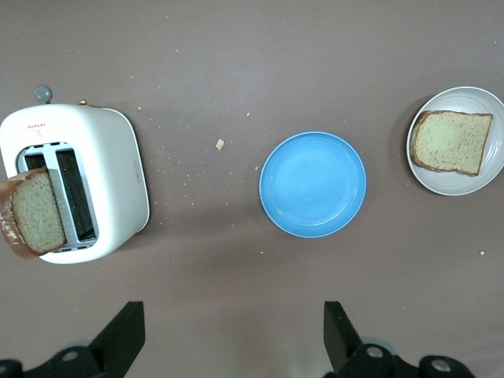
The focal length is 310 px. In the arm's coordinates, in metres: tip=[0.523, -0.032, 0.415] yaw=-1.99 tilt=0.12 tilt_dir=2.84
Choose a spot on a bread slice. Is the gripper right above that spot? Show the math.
Bread slice: pixel (32, 227)
Where the gripper would land: (245, 178)
Error right in the image ≈ -0.259 m
Error up in the image ≈ -0.020 m
Image right, in the arm's axes = (cos(yaw), sin(yaw)) = (cos(-1.99), sin(-1.99)) = (-0.407, -0.913)
Image up, in the arm's axes = (-sin(yaw), cos(yaw)) = (0.913, -0.407)
Move = error right * image right + error up * image up = -0.259 * (-0.407, -0.913) + (-0.020) * (0.913, -0.407) = (0.087, 0.245) m
Goal = tip + move = (0.523, -0.032) + (0.087, 0.245) = (0.610, 0.213) m
Distance to move = sqrt(0.087^2 + 0.245^2) = 0.260 m
Lined up (within 0.02 m)? 0.260 >= 0.02, so no
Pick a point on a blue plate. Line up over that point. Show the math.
Blue plate: pixel (312, 181)
Where the gripper would land: (245, 178)
Error right in the image ≈ 0.125 m
Error up in the image ≈ -0.009 m
Image right, in the arm's axes = (cos(yaw), sin(yaw)) = (cos(-1.99), sin(-1.99)) = (-0.407, -0.913)
Image up, in the arm's axes = (-sin(yaw), cos(yaw)) = (0.913, -0.407)
Move = error right * image right + error up * image up = 0.125 * (-0.407, -0.913) + (-0.009) * (0.913, -0.407) = (-0.059, -0.110) m
Goal = tip + move = (0.523, -0.032) + (-0.059, -0.110) = (0.464, -0.142) m
Distance to move = sqrt((-0.059)^2 + (-0.110)^2) = 0.125 m
Lined up before moving (within 0.02 m)? 0.125 >= 0.02, so no
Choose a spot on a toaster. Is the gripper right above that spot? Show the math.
Toaster: pixel (87, 146)
Where the gripper would land: (245, 178)
Error right in the image ≈ -0.207 m
Error up in the image ≈ 0.075 m
Image right, in the arm's axes = (cos(yaw), sin(yaw)) = (cos(-1.99), sin(-1.99)) = (-0.407, -0.913)
Image up, in the arm's axes = (-sin(yaw), cos(yaw)) = (0.913, -0.407)
Move = error right * image right + error up * image up = -0.207 * (-0.407, -0.913) + 0.075 * (0.913, -0.407) = (0.153, 0.158) m
Goal = tip + move = (0.523, -0.032) + (0.153, 0.158) = (0.676, 0.126) m
Distance to move = sqrt(0.153^2 + 0.158^2) = 0.220 m
Lined up (within 0.02 m)? 0.220 >= 0.02, so no
